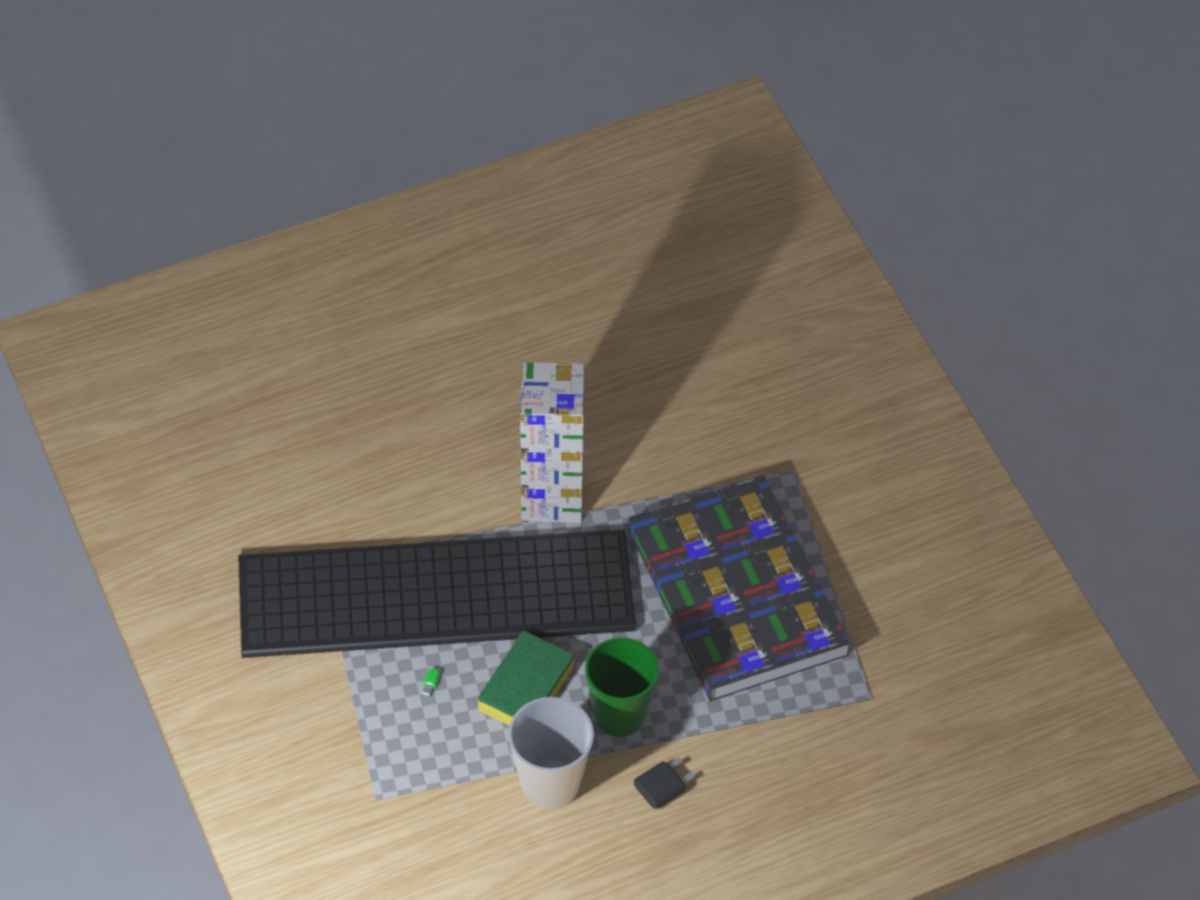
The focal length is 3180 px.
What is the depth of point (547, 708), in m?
3.353
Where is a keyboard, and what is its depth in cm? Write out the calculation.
Position in the image: (434, 593)
Edge pixels: (240, 606), (630, 580)
Size in the image = √((630 − 240)² + (606 − 580)²) = 391 px
True size ≈ 43.3 cm
Depth = focal length × true size / size in the image = 3180 × 43.3 / 391 = 352.2 cm
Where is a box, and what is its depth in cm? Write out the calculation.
Position in the image: (552, 441)
Edge pixels: (521, 441), (582, 443)
Size in the image = √((582 − 521)² + (443 − 441)²) = 61 px
True size ≈ 6.7 cm
Depth = focal length × true size / size in the image = 3180 × 6.7 / 61 = 349.3 cm
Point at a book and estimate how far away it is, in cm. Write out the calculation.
Position in the image: (737, 587)
Edge pixels: (670, 618), (804, 555)
Size in the image = √((804 − 670)² + (618 − 555)²) = 148 px
True size ≈ 17.2 cm
Depth = focal length × true size / size in the image = 3180 × 17.2 / 148 = 369.6 cm
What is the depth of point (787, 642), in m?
3.482
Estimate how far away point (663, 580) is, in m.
3.526
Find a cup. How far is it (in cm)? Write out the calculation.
Position in the image: (621, 684)
Edge pixels: (615, 638), (634, 732)
Size in the image = √((634 − 615)² + (732 − 638)²) = 96 px
True size ≈ 10.5 cm
Depth = focal length × true size / size in the image = 3180 × 10.5 / 96 = 347.8 cm
